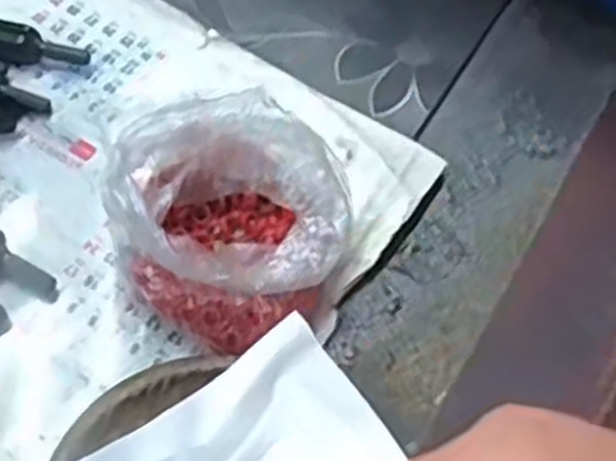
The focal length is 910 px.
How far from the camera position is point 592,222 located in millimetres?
349

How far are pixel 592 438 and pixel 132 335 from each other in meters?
0.161

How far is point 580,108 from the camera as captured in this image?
1.234 feet

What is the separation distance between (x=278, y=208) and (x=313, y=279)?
0.042 m

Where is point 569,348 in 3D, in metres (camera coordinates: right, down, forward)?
(0.090, 0.041, 0.319)

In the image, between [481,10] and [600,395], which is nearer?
[600,395]

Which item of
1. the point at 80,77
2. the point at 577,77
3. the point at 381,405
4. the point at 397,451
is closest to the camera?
the point at 397,451

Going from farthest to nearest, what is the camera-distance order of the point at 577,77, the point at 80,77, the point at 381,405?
the point at 577,77 > the point at 80,77 > the point at 381,405

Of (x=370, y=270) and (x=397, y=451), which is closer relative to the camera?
(x=397, y=451)

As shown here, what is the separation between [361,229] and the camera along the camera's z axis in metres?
0.328

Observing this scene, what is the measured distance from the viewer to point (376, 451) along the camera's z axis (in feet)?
0.894

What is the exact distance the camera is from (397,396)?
0.999ft

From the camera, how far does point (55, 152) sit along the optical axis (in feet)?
1.094

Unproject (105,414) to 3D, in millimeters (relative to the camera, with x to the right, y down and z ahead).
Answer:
(-62, 56, 269)

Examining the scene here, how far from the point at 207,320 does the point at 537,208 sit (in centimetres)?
13.7

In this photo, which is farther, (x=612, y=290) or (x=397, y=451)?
(x=612, y=290)

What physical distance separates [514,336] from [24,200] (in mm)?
181

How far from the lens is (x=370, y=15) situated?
15.32 inches

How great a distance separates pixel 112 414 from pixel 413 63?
0.637 feet

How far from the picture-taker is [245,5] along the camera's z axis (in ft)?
1.259

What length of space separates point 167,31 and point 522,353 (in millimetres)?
185

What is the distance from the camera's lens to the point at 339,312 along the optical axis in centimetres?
31.7

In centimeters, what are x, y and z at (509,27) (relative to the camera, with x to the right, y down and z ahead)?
(8.4, -8.5, 39.6)
